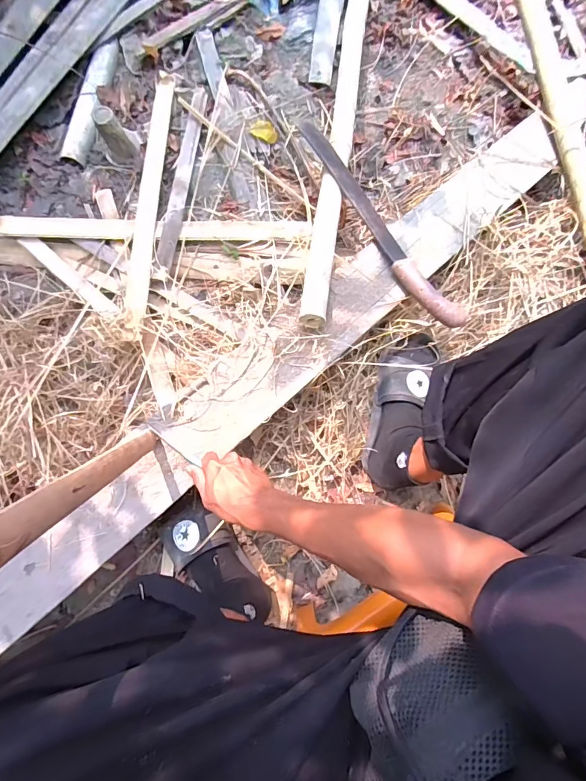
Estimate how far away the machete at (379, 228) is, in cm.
63.7
